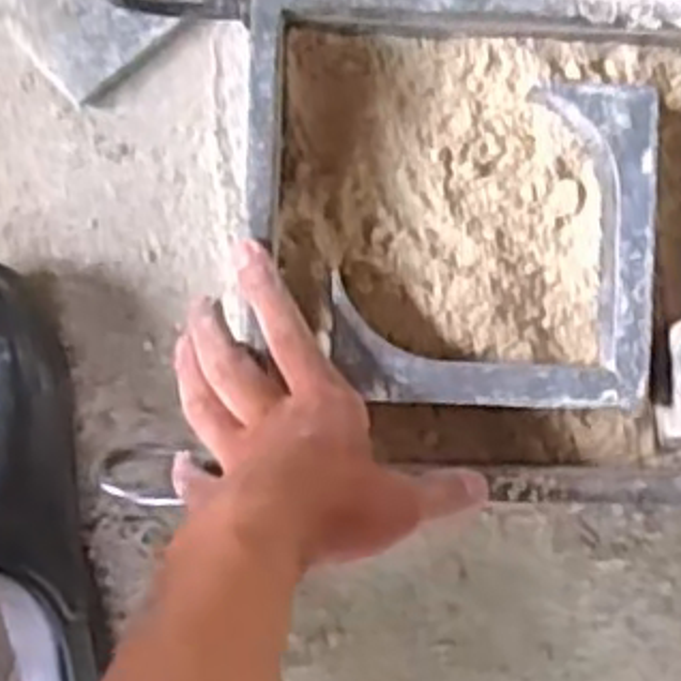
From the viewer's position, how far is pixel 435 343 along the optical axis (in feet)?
1.859

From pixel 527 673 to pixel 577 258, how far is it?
0.776 ft

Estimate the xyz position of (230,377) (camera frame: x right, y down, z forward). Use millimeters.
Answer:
(-47, 16, 523)

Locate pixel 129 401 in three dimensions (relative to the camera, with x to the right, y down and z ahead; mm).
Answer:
(-114, 33, 669)

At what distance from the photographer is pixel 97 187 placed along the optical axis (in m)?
0.668

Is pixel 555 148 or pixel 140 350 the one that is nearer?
pixel 555 148

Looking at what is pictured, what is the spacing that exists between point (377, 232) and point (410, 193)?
2.4cm

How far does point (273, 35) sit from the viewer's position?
0.531 meters

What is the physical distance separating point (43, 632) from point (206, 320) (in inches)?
6.61

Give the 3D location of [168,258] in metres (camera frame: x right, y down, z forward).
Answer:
(-0.094, -0.045, 0.668)

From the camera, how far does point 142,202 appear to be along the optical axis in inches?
26.32

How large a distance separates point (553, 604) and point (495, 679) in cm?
5.1

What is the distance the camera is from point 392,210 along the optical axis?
1.891 feet

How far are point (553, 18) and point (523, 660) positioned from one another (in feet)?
1.128

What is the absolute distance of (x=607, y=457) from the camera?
56.8cm

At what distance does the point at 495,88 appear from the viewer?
574mm

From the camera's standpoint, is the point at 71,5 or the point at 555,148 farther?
the point at 71,5

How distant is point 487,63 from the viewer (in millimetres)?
574

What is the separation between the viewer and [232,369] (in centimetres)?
52.6
